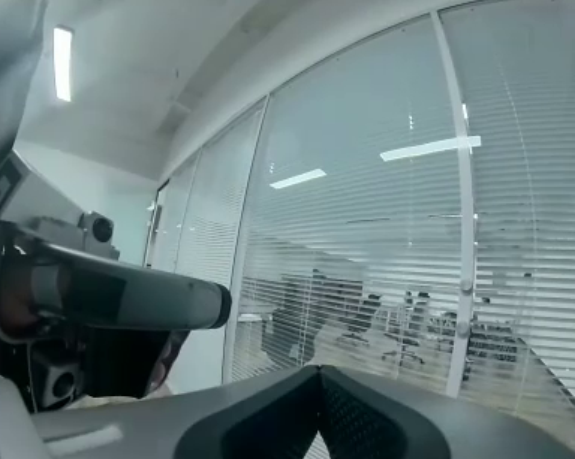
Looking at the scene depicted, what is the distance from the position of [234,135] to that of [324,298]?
1.295 meters

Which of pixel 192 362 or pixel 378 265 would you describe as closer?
pixel 378 265

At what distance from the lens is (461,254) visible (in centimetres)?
40.9

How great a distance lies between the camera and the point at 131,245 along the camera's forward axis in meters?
3.200

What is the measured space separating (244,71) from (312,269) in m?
1.912

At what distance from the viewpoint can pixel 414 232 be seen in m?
0.525

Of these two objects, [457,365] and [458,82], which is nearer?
[457,365]

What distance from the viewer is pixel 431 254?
0.473 metres

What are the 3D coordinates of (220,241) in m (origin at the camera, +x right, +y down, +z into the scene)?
(-0.369, 0.061, 1.254)

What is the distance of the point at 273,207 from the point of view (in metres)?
0.979

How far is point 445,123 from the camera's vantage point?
0.510 metres

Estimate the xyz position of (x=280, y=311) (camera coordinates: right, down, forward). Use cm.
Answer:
(-3.0, 30.1, 79.9)

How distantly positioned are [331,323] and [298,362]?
0.645 ft

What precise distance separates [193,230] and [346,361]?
1.415 m

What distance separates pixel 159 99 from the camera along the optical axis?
2764mm

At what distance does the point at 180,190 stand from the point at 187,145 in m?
0.585

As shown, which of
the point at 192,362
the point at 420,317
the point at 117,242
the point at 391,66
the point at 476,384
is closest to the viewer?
the point at 476,384

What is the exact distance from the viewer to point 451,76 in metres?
0.511

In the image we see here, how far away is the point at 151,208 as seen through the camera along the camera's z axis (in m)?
3.389

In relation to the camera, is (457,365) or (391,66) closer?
(457,365)

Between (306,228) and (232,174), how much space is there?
0.754 metres

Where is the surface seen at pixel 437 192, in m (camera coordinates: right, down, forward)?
(0.373, -0.106, 0.496)

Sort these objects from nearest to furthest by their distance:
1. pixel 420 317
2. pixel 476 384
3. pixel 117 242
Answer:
pixel 476 384 → pixel 420 317 → pixel 117 242
